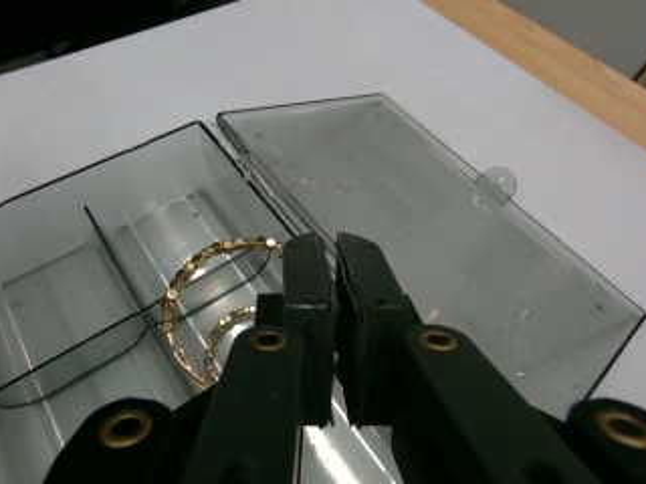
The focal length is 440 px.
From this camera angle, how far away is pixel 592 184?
0.258 meters

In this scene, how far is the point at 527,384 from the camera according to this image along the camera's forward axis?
189 mm

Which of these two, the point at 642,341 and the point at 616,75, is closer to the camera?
the point at 642,341

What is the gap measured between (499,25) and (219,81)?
0.253 m

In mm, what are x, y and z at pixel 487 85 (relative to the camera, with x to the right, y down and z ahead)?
(108, -104, 299)

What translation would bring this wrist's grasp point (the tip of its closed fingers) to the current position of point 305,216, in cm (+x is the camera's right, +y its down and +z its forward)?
(-0.7, -1.6, 5.9)

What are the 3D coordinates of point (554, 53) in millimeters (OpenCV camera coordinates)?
(185, -152, 365)

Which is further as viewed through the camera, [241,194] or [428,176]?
[428,176]

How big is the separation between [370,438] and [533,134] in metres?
0.209

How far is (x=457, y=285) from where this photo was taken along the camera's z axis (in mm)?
211

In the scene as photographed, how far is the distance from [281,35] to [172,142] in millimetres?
162

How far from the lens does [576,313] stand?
0.687ft

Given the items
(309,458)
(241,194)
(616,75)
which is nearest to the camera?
(309,458)

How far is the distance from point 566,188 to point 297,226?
17.0cm

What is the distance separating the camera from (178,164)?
202 mm

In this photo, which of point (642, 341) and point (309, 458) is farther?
point (642, 341)

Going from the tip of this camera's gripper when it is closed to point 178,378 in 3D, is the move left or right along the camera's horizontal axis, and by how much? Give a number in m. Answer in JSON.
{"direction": "left", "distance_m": 0.058}

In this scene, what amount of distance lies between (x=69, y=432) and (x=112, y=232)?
9.0cm

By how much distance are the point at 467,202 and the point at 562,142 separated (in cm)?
8.6

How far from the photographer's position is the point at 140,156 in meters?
0.184

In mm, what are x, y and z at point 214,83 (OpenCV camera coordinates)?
(-69, -102, 276)

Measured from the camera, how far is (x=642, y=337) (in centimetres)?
20.7

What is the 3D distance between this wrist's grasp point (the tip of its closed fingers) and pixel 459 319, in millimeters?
111

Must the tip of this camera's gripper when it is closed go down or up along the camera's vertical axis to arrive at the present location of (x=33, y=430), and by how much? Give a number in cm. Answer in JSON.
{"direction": "down", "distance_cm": 6.4}

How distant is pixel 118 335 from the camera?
0.532 ft

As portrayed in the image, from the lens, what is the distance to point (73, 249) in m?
0.197

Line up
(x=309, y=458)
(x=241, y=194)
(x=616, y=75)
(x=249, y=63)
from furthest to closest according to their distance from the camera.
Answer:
1. (x=616, y=75)
2. (x=249, y=63)
3. (x=241, y=194)
4. (x=309, y=458)
